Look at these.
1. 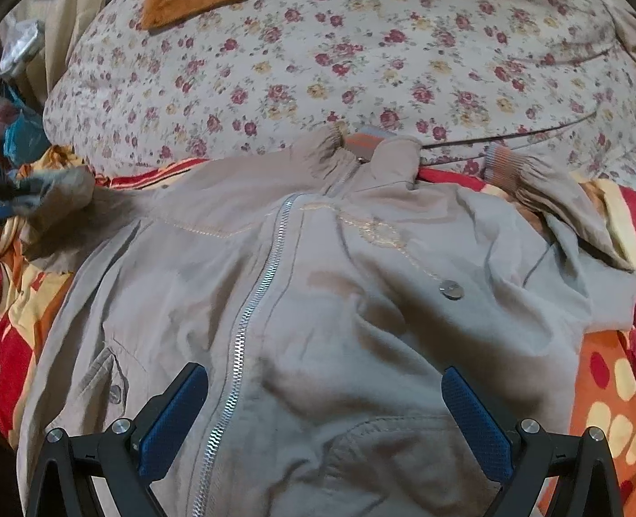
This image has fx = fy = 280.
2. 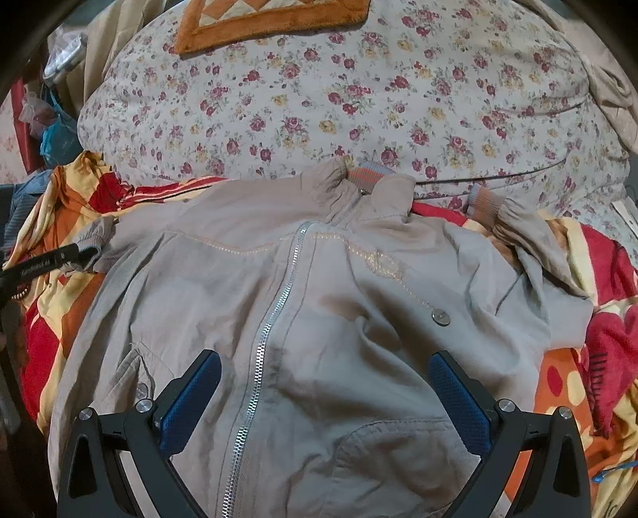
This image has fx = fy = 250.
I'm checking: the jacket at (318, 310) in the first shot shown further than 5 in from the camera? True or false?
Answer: True
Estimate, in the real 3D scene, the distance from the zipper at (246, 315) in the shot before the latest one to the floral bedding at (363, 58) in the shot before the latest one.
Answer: Roughly 14.2 in
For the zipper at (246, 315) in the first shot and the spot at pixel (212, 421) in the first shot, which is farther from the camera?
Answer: The zipper at (246, 315) in the first shot
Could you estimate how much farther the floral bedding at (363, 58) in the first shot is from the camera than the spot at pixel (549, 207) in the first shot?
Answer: Roughly 3.3 in
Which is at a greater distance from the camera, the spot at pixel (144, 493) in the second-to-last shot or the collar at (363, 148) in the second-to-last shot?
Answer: The collar at (363, 148) in the second-to-last shot
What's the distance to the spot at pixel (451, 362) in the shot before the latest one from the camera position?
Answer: Roughly 5.2 in
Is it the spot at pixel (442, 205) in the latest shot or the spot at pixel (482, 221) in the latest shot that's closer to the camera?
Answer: The spot at pixel (482, 221) in the latest shot
